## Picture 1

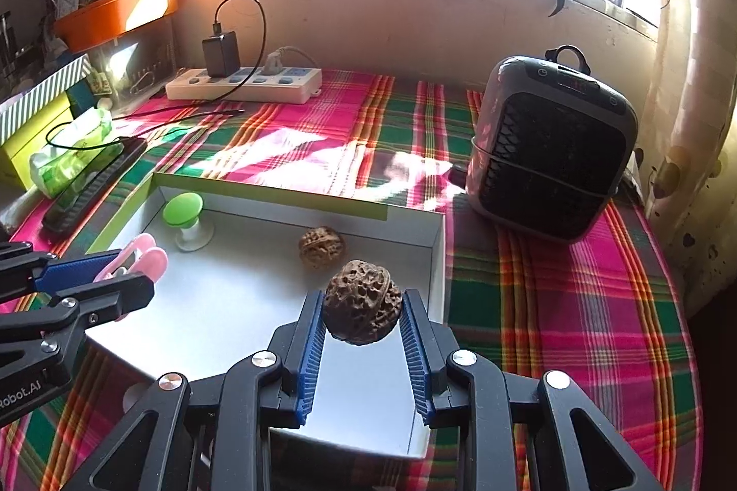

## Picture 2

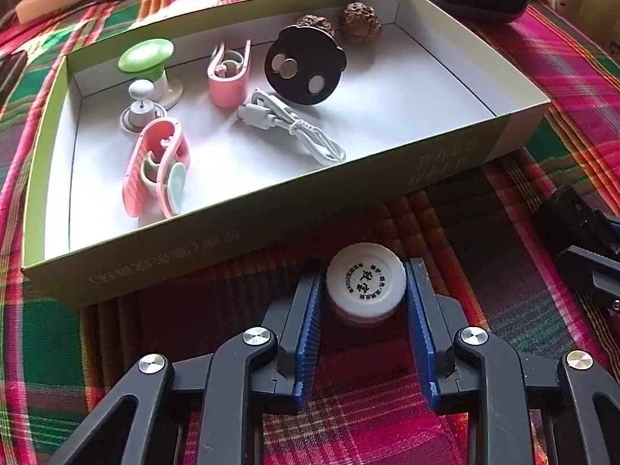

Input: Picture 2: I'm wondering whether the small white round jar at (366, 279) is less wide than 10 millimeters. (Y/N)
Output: N
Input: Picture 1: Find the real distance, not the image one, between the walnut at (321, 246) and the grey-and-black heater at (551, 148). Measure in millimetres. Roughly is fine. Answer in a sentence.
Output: The distance is about 164 millimeters.
